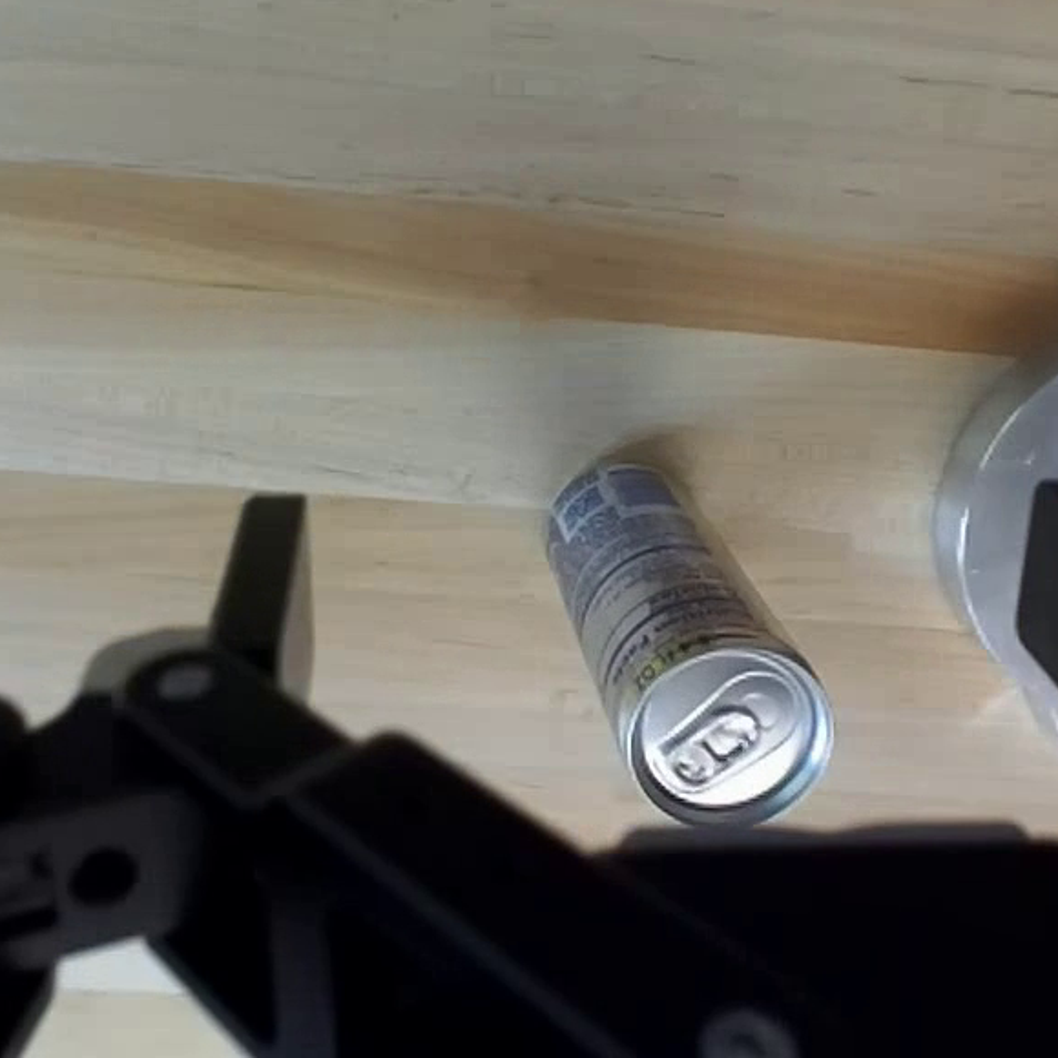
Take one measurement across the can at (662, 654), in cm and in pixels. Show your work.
Real size ≈ 5.3 cm
Edges: (601, 699), (754, 588)
Apparent size = √((754 - 601)² + (699 - 588)²) = 189 px
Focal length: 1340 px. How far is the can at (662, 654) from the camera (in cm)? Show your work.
Distance from the camera = focal length · real size / apparent size = 1340 · 5.3 / 189 = 37.6 cm
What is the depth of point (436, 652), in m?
0.475
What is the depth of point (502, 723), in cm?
48.4
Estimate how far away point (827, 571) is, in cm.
47.3
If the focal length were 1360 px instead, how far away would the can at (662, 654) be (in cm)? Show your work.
Distance from the camera = focal length · real size / apparent size = 1360 · 5.3 / 189 = 38.1 cm
